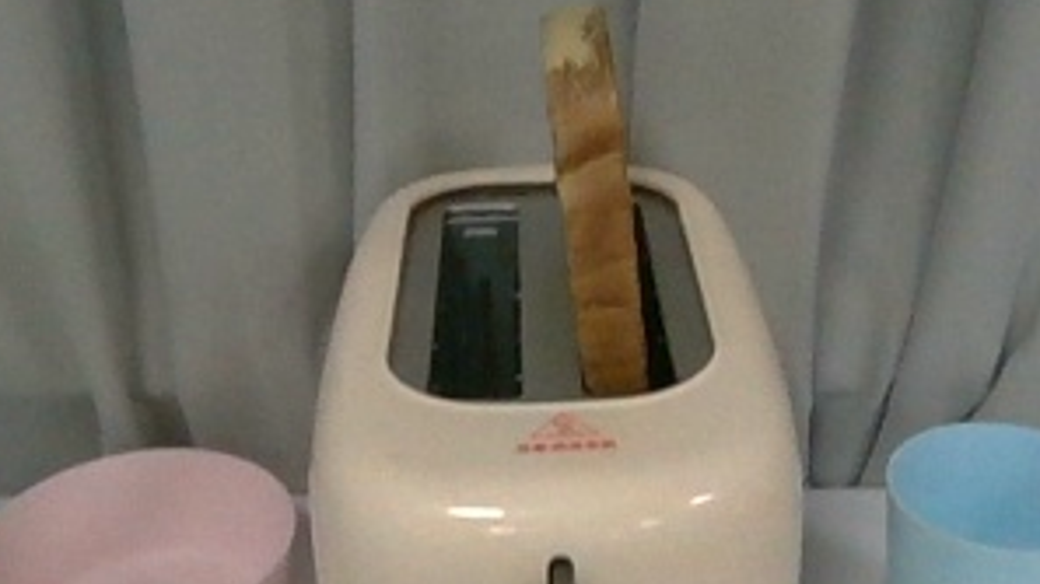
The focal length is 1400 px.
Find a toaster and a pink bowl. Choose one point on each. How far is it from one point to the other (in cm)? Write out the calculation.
Toaster: at (548, 557), depth ≈ 32.2 cm
Pink bowl: at (134, 571), depth ≈ 54.8 cm
Difference across the image ≈ 15.9 cm
Depth difference = 54.8 - 32.2 = 22.6 cm
Distance = √(difference across the image² + depth difference²) = √(15.9² + 22.6²) = 27.6 cm
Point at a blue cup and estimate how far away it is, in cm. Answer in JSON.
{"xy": [1006, 512], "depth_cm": 48.6}
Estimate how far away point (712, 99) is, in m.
0.469
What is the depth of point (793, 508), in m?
0.346
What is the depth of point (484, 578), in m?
0.326
